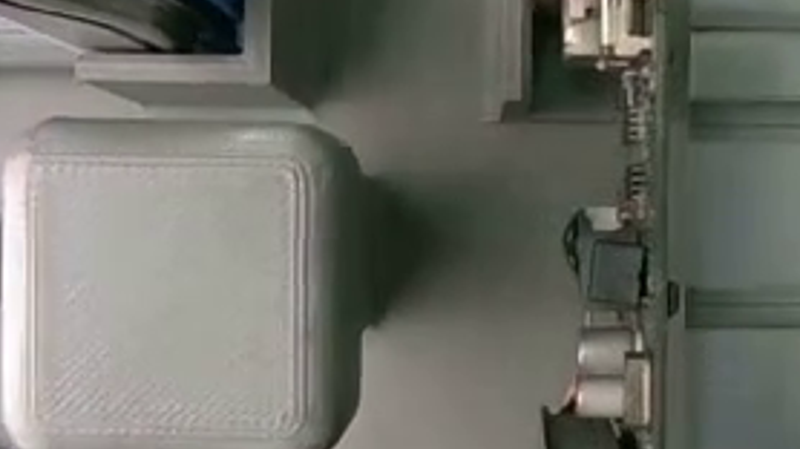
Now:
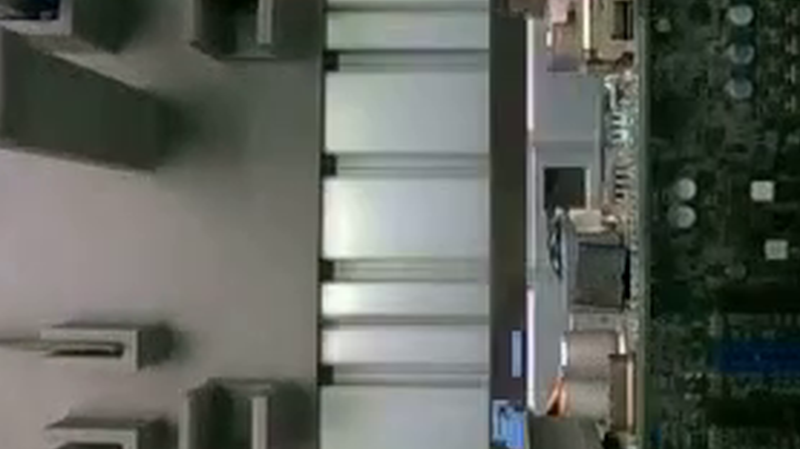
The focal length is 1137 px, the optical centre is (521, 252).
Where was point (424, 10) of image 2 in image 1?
out of view
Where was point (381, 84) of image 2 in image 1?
[789, 166]
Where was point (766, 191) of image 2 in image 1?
out of view
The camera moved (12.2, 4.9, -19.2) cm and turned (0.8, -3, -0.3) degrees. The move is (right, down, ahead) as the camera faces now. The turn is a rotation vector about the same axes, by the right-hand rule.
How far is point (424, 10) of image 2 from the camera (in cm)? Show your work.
In image 1: out of view, so can't triangulate
Estimated depth ≈ 42.7 cm
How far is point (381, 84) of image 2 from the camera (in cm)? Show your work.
In image 1: (789, 166)
Lens distortion: small
Corrected for the turn = (789, 166) rotated by (-0.8, 3, 0.3) degrees = (853, 182)
Disparity in x = 853 - 381 = 472 px
Pixels from centre = 853 - 521 = 332 px
Depth = (focal length * move right - pixels from centre * move ahead) / disparity = (1137 * 12.2 - 332 * (-19.2)) / 472 = (13871.4 - (-6374.4)) / 472 = 20245.8 / 472 = 42.9 cm
